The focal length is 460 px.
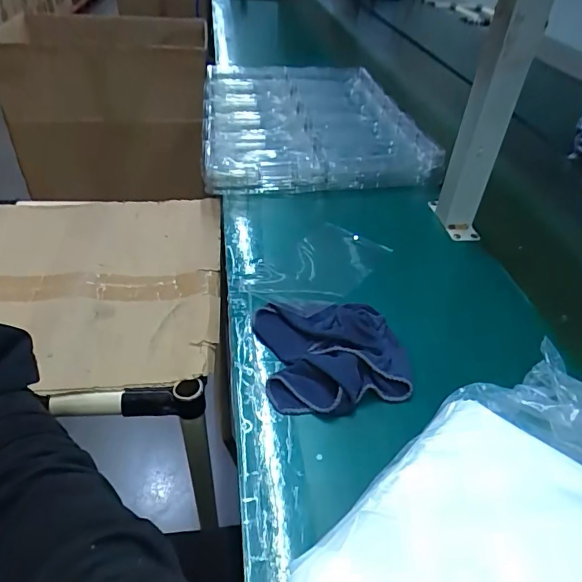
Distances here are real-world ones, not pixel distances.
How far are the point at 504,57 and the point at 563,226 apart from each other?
302 mm

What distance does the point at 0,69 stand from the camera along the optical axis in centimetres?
110.9

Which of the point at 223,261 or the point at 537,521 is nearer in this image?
the point at 537,521

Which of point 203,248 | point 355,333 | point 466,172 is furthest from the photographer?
point 203,248

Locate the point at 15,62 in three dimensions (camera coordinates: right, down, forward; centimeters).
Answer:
(-65.9, -54.7, 109.7)

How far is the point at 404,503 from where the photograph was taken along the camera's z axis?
0.306 metres

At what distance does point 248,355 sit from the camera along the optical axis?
18.00 inches

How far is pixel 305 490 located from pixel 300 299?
0.203 meters

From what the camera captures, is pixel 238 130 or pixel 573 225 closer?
pixel 573 225

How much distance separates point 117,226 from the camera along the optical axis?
0.701m

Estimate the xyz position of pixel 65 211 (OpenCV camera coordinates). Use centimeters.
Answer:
(-34.7, -12.3, 70.6)

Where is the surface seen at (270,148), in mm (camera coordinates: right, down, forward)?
(-35, -235, 756)

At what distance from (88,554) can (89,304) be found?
44.7 centimetres

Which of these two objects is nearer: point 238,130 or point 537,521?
point 537,521

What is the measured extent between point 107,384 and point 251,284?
0.612 ft

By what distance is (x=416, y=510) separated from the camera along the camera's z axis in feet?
0.992

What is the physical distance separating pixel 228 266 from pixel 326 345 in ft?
0.583

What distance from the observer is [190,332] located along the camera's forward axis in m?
0.524

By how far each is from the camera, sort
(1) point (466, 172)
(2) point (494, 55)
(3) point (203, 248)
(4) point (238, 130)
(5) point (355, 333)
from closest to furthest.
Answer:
1. (5) point (355, 333)
2. (2) point (494, 55)
3. (1) point (466, 172)
4. (3) point (203, 248)
5. (4) point (238, 130)

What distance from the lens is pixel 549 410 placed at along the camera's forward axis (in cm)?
37.0

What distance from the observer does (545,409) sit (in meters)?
0.371

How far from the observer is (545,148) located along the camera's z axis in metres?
0.858

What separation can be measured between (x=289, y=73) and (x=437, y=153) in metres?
0.500
